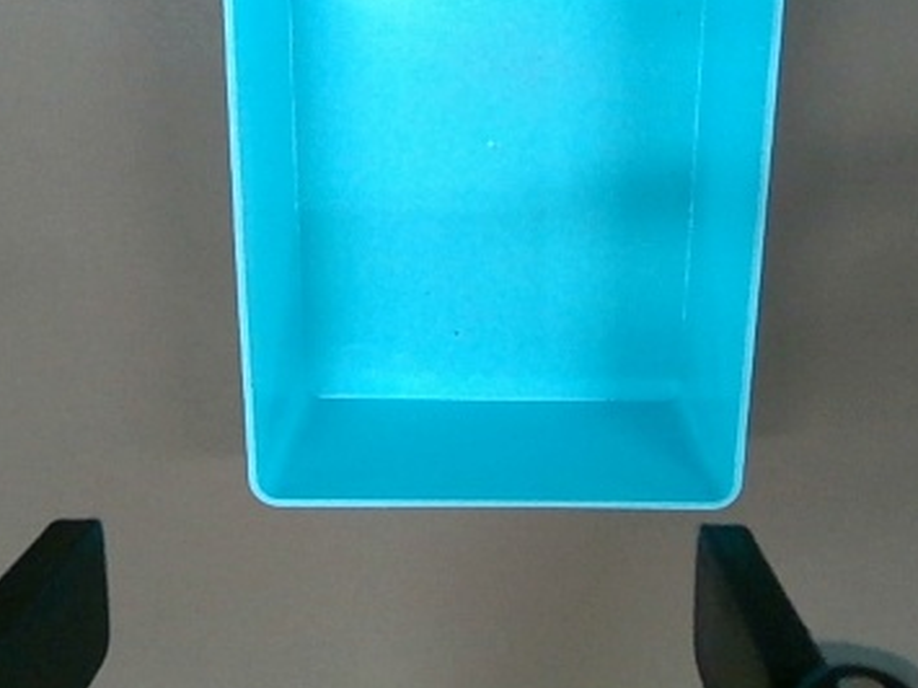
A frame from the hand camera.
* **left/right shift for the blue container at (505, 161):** right by 3.3 centimetres
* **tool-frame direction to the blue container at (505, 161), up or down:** up
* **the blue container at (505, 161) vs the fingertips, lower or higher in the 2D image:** higher
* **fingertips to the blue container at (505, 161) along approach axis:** 39.3 centimetres
